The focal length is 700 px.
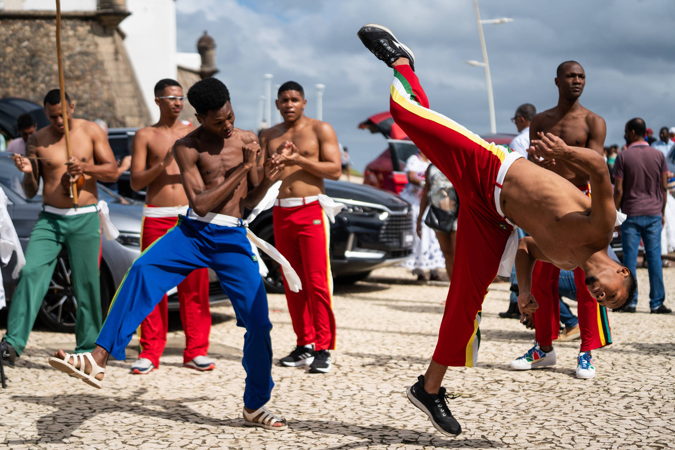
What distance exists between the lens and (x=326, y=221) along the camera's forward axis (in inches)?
228

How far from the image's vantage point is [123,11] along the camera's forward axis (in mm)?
30844

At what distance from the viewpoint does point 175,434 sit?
3.94 m

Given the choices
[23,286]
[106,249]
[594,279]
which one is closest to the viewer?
[594,279]

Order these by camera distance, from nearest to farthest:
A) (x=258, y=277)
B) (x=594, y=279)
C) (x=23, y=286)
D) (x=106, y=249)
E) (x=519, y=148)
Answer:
1. (x=594, y=279)
2. (x=258, y=277)
3. (x=23, y=286)
4. (x=106, y=249)
5. (x=519, y=148)

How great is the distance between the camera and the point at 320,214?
575 cm

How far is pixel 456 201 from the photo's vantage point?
8.02m

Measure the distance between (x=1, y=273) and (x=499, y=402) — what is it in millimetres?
4494

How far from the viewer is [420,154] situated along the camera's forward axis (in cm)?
1086

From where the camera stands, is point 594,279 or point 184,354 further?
point 184,354

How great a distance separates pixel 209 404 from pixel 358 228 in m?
4.81

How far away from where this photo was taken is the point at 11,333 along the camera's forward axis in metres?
5.31

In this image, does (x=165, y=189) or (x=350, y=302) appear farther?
(x=350, y=302)

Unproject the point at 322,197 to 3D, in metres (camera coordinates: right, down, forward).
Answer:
(-0.13, -0.23, 5.77)

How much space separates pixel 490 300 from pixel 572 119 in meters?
4.31

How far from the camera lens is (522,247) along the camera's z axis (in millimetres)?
3701

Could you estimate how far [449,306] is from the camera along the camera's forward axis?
12.4 ft

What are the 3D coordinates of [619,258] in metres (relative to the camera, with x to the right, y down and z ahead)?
(4.54, 0.53, 11.37)

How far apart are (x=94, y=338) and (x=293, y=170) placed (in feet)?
6.94

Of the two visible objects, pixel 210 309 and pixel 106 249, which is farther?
pixel 210 309

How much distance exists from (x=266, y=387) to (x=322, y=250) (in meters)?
1.84

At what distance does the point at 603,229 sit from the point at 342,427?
1.86 m

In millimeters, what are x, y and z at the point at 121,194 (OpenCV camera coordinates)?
(-2830, -404, 9250)
